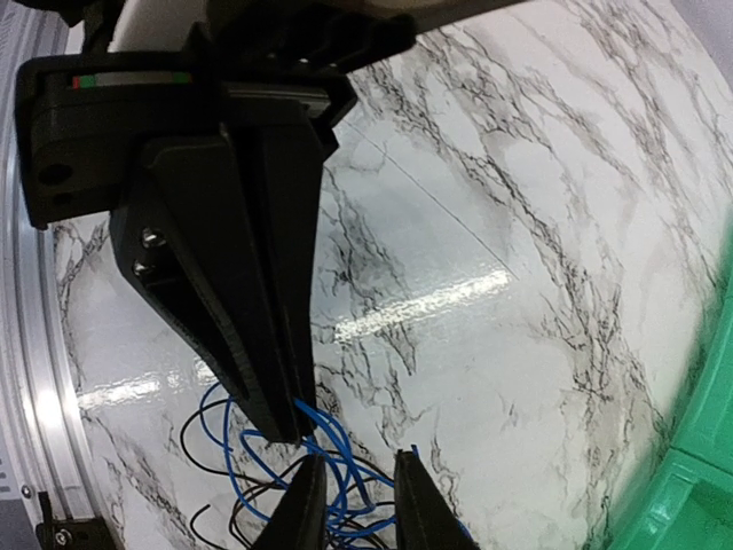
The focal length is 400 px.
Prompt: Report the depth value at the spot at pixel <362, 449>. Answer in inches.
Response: 8.1 inches

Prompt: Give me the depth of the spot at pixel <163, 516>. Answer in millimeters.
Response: 190 millimeters

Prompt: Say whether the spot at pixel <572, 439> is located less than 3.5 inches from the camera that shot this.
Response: nope

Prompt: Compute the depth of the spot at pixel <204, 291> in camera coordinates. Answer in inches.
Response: 3.3 inches

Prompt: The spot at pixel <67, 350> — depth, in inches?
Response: 8.3 inches

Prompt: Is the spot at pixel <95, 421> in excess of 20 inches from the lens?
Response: nope

